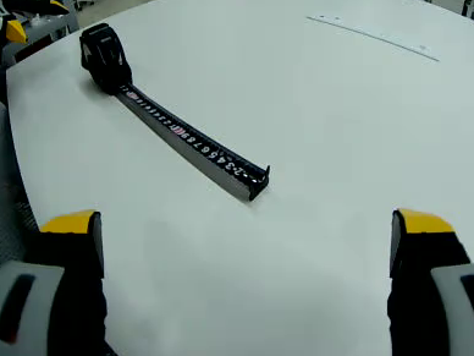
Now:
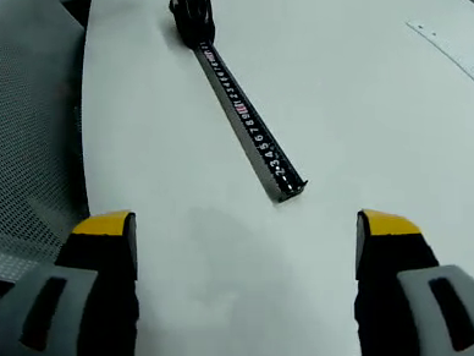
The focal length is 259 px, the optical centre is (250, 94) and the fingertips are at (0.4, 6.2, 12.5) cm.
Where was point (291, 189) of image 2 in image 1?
[257, 182]
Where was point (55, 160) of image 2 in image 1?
[7, 238]
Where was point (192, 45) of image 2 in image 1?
[113, 92]
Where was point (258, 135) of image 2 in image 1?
[203, 147]
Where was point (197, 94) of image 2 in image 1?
[130, 131]
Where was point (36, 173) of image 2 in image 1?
out of view
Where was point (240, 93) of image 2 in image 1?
[172, 118]
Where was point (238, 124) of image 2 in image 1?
[180, 143]
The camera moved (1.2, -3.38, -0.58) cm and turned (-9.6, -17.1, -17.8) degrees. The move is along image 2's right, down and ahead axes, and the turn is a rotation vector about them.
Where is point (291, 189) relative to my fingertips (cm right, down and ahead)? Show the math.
Match in image 1: (257, 182)
Lens distortion: small
Without the rotation = (257, 182) rotated by (9.6, 17.1, 17.8) degrees = (313, 148)
Shift in y = 148 - 189 = -41 px
Pixels from centre = 148 - 94 = 54 px
Depth = (focal length * move down - pixels from centre * move ahead) / shift = (259 * (-3.38) - 54 * (-0.58)) / (-41) = (-875.42 - (-31.32)) / (-41) = -844.1 / (-41) = 20.6 cm
Right of the camera: about 3.4 cm
Down from the camera: about 8.1 cm
From the fingertips = (right, down, depth) - fingertips = (3.4, 8.1, 20.6) - (0.4, 6.2, 12.5) = (3.0, 1.9, 8.1) cm
Is that point where the fingertips would close? no
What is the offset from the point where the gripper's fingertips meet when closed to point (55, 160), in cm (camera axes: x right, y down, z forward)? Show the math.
Match in image 1: (7, 238)
Lens distortion: too large to triangulate
Depth: about 20.4 cm
Right of the camera: about -20.1 cm
Down from the camera: about 6.9 cm
From the fingertips = (right, down, depth) - fingertips = (-20.1, 6.9, 20.4) - (0.4, 6.2, 12.5) = (-20.5, 0.7, 7.9) cm
Is that point where the fingertips would close? no
